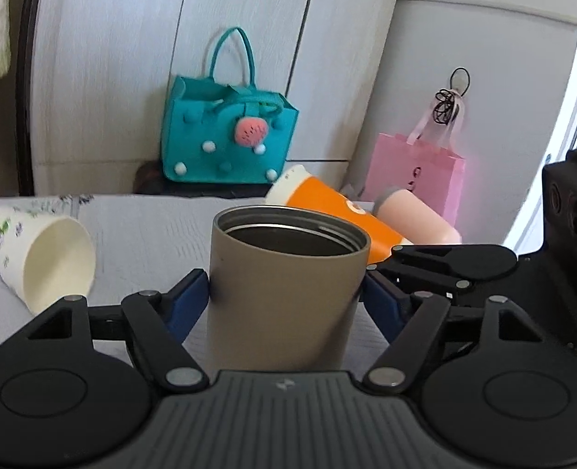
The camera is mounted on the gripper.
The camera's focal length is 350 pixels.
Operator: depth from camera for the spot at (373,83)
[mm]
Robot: 1071 mm
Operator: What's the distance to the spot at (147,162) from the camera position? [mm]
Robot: 814 mm
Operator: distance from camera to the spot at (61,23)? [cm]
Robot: 52.3 cm
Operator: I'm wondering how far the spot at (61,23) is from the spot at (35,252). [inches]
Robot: 26.6 in
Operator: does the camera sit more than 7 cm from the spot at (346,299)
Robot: yes
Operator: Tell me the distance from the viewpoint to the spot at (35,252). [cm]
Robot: 16.5 cm
